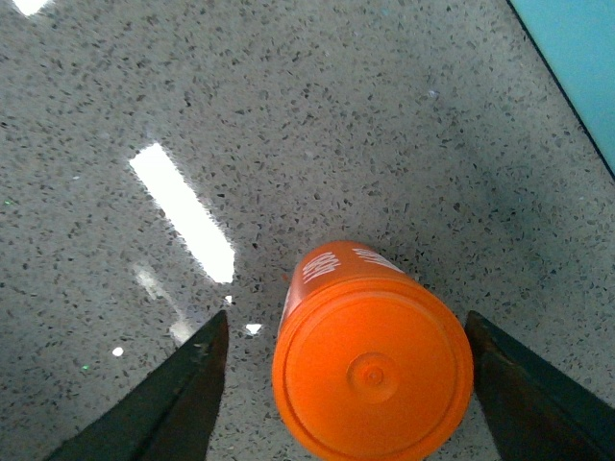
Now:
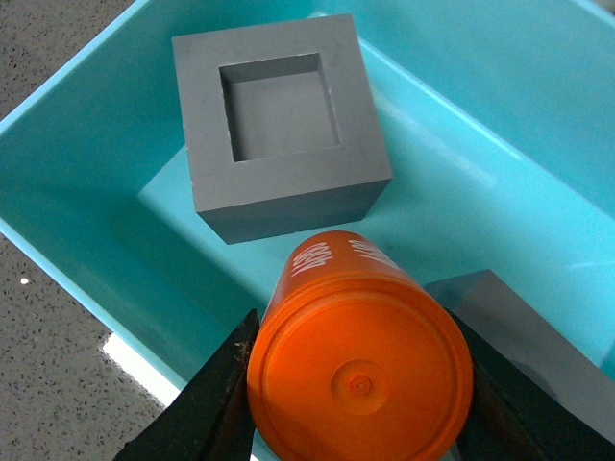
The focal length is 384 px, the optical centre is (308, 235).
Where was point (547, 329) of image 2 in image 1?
out of view
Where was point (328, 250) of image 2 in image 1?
moved
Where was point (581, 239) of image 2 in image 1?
out of view
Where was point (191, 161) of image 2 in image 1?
out of view
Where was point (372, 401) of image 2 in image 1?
moved
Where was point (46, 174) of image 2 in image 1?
out of view
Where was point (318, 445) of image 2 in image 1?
moved
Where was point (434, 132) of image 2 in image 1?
out of view
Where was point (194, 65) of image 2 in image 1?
out of view
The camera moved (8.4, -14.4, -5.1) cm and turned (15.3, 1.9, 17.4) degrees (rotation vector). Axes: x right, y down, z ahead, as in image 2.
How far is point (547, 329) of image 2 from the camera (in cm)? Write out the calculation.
Same point in image 1: out of view, so can't triangulate
Depth by eye ≈ 15.7 cm
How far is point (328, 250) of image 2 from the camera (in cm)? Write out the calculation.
Same point in image 1: it moved, so can't triangulate
Depth by eye ≈ 11.3 cm
